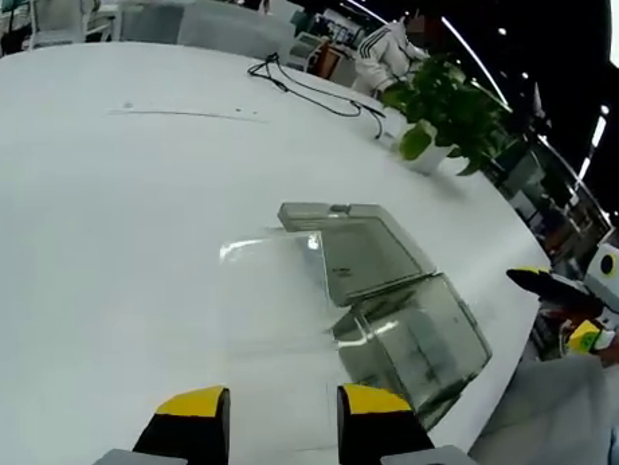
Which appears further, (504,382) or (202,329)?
(504,382)

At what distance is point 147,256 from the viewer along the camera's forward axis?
0.653 ft

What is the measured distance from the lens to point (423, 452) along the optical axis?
55mm

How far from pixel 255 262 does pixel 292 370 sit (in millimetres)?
100

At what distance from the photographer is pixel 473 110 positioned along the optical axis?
550 millimetres

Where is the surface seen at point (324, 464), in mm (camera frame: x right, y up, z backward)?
(15, -157, -147)

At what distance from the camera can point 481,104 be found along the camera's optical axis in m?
0.552

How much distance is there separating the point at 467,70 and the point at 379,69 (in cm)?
448.7

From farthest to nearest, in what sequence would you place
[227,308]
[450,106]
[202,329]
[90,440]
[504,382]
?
[450,106]
[504,382]
[227,308]
[202,329]
[90,440]

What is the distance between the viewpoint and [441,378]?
24.8 centimetres

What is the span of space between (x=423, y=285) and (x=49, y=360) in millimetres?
340

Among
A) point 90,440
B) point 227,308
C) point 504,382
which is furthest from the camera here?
point 504,382

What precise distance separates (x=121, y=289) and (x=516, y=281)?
0.413 meters

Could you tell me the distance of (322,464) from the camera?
14.6 centimetres

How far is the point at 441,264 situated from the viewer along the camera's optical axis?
1.360ft

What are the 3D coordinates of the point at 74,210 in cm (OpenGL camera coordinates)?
(-20.8, 2.7, -18.9)

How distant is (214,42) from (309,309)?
1.057m

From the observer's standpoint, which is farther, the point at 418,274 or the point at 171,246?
the point at 418,274

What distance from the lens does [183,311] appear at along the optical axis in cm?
18.3

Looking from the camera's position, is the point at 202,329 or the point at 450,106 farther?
the point at 450,106

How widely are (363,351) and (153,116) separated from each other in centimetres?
40.6

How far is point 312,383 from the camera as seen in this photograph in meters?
0.189

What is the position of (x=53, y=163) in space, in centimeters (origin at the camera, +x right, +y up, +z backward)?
(-27.4, 8.7, -20.8)
